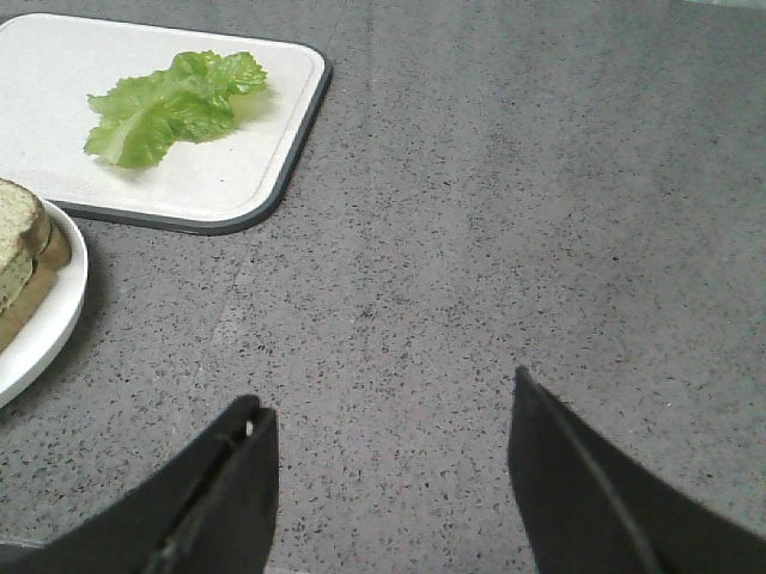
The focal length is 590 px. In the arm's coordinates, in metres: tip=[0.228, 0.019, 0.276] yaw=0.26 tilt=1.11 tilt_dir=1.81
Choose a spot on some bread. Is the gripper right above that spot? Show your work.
Bread: pixel (32, 245)
Going straight down, the gripper lands: below the image
Gap right in the image ≈ -0.190 m
Gap up in the image ≈ 0.178 m
Image right, in the arm's axes = (cos(yaw), sin(yaw)) = (cos(0.26), sin(0.26)) = (0.966, 0.257)
Image up, in the arm's axes = (-sin(yaw), cos(yaw)) = (-0.257, 0.966)
Move = gap right × image right + gap up × image up = -0.190 × (0.966, 0.257) + 0.178 × (-0.257, 0.966) = (-0.229, 0.123) m
New position = tip + move = (0.228, 0.019) + (-0.229, 0.123) = (-0.001, 0.142) m
Length of the move = √((-0.229)² + 0.123²) = 0.260 m
Lined up (within 0.02 m)? 0.260 ≥ 0.02, so no
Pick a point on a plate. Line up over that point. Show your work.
Plate: pixel (43, 335)
Going straight down, the gripper lands: below the image
Gap right in the image ≈ -0.183 m
Gap up in the image ≈ 0.141 m
Image right, in the arm's axes = (cos(yaw), sin(yaw)) = (cos(0.26), sin(0.26)) = (0.966, 0.257)
Image up, in the arm's axes = (-sin(yaw), cos(yaw)) = (-0.257, 0.966)
Move = gap right × image right + gap up × image up = -0.183 × (0.966, 0.257) + 0.141 × (-0.257, 0.966) = (-0.213, 0.089) m
New position = tip + move = (0.228, 0.019) + (-0.213, 0.089) = (0.015, 0.108) m
Length of the move = √((-0.213)² + 0.089²) = 0.231 m
Already lined up (within 0.02 m)? 0.231 ≥ 0.02, so no
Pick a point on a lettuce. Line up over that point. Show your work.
Lettuce: pixel (160, 108)
Going straight down, the gripper lands: below the image
Gap right in the image ≈ -0.161 m
Gap up in the image ≈ 0.333 m
Image right, in the arm's axes = (cos(yaw), sin(yaw)) = (cos(0.26), sin(0.26)) = (0.966, 0.257)
Image up, in the arm's axes = (-sin(yaw), cos(yaw)) = (-0.257, 0.966)
Move = gap right × image right + gap up × image up = -0.161 × (0.966, 0.257) + 0.333 × (-0.257, 0.966) = (-0.241, 0.280) m
New position = tip + move = (0.228, 0.019) + (-0.241, 0.280) = (-0.013, 0.299) m
Length of the move = √((-0.241)² + 0.280²) = 0.369 m
Already lined up (within 0.02 m)? 0.369 ≥ 0.02, so no
